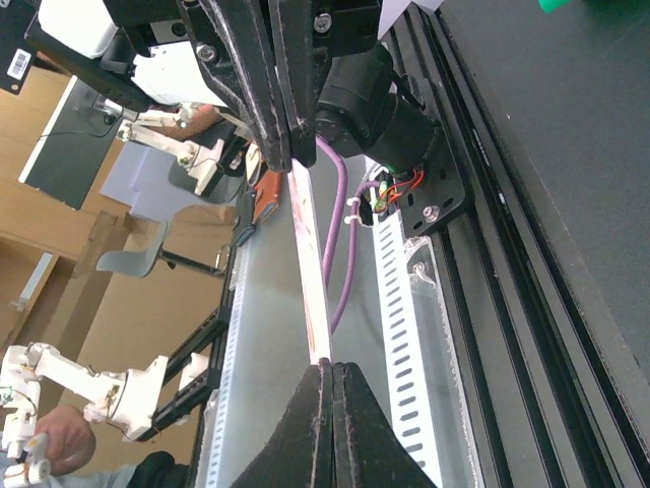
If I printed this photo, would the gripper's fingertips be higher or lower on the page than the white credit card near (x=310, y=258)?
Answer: lower
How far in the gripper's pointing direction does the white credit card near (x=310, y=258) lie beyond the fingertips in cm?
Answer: 1.6
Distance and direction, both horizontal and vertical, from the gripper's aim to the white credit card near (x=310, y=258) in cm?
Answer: 0.6 left, 2.5 up
